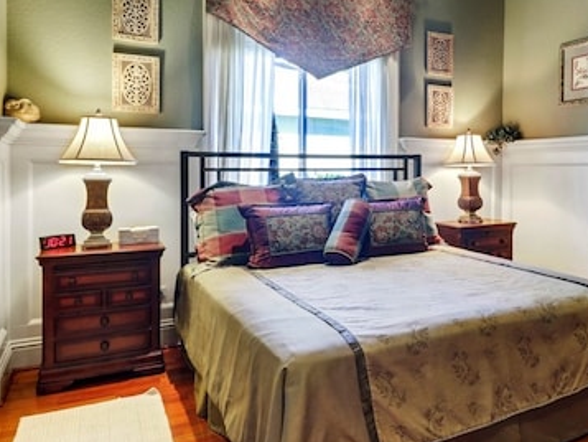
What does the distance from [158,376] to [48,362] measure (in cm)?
55

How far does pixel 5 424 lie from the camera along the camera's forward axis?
2.60m

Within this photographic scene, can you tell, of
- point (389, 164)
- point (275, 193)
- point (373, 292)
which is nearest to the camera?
point (373, 292)

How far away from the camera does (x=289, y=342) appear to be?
1719 mm

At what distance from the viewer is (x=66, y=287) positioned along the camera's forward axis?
291 cm

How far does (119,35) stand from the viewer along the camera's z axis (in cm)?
335

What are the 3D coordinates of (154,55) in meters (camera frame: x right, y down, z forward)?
(-0.90, -1.10, 3.43)

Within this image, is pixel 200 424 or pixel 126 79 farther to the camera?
pixel 126 79

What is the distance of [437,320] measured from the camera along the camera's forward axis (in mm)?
1846

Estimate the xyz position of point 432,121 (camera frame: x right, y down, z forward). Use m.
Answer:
(1.19, -0.86, 4.15)

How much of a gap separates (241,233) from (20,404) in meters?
1.32

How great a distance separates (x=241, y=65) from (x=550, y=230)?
2.78 meters

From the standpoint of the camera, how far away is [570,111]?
12.2 feet

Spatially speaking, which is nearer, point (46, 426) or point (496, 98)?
point (46, 426)

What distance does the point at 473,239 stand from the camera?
377 cm

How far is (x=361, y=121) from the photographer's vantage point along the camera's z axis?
3.91 metres

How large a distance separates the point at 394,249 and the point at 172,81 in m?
1.84

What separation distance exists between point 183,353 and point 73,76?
1.81 m

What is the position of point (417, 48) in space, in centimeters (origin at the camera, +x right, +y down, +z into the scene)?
(104, -145, 405)

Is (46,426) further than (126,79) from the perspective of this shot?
No

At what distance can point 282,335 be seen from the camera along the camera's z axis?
1784 millimetres

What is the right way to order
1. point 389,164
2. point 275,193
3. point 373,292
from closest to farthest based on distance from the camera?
point 373,292
point 275,193
point 389,164

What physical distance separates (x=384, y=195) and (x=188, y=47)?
1.66 metres
